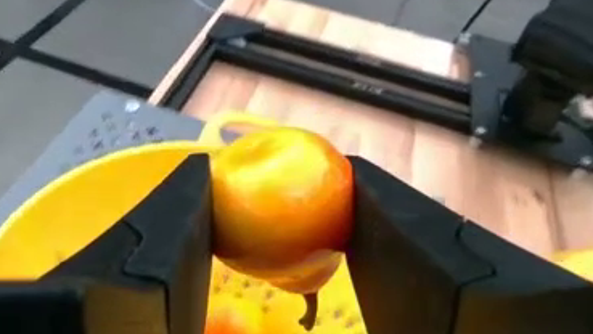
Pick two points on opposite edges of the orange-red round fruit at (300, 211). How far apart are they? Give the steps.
Physical size ~ 2.4 cm
Endpoints: (214, 211), (352, 211)
Size in pixels = 352 - 214 = 138 px
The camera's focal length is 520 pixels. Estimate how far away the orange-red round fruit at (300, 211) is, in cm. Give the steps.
Depth = focal length * physical size / size in pixels = 520 * 2.4 / 138 = 9.0 cm
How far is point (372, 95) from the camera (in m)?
0.595
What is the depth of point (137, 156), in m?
0.216
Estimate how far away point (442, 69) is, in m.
0.667
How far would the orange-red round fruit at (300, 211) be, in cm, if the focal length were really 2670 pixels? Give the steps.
Depth = focal length * physical size / size in pixels = 2670 * 2.4 / 138 = 46.4 cm
